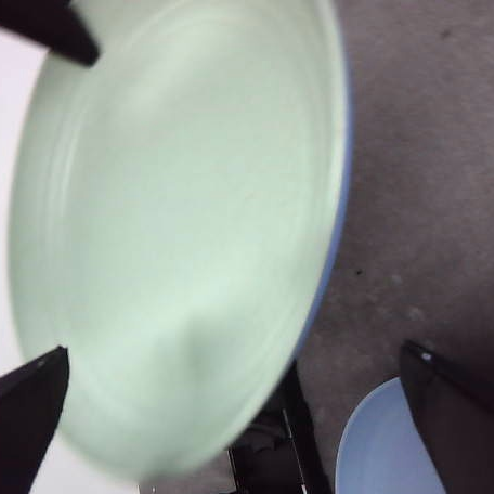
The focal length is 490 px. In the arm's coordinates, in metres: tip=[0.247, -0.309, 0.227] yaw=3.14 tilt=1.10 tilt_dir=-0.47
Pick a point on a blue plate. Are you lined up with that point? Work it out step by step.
Blue plate: at (390, 462)
Going straight down, the gripper lands at: (277, 356)
Offset right in the image ~ -0.140 m (as if seen from straight overhead; perspective puts the point's pixel right of the landing spot)
Offset up in the image ~ -0.104 m
Image right, in the arm's axes = (cos(yaw), sin(yaw)) = (cos(3.14), sin(3.14)) = (-1.000, 0.002)
Image up, in the arm's axes = (-sin(yaw), cos(yaw)) = (-0.002, -1.000)
Move = offset right * image right + offset up * image up = -0.140 * (-1.000, 0.002) + (-0.104) * (-0.002, -1.000) = (0.140, 0.104) m
New position = tip + move = (0.247, -0.309) + (0.140, 0.104) = (0.387, -0.205) m
Distance to move = sqrt(0.140**2 + 0.104**2) = 0.174 m
Lined up (within 0.02 m)? 0.174 >= 0.02, so no
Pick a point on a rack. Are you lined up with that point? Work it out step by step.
Rack: at (260, 482)
Going straight down, the gripper lands at: (277, 356)
Offset right in the image ~ -0.265 m
Offset up in the image ~ -0.154 m
Image right, in the arm's axes = (cos(yaw), sin(yaw)) = (cos(3.14), sin(3.14)) = (-1.000, 0.002)
Image up, in the arm's axes = (-sin(yaw), cos(yaw)) = (-0.002, -1.000)
Move = offset right * image right + offset up * image up = -0.265 * (-1.000, 0.002) + (-0.154) * (-0.002, -1.000) = (0.265, 0.153) m
New position = tip + move = (0.247, -0.309) + (0.265, 0.153) = (0.512, -0.156) m
Distance to move = sqrt(0.265**2 + 0.153**2) = 0.306 m
Lined up (within 0.02 m)? 0.306 >= 0.02, so no
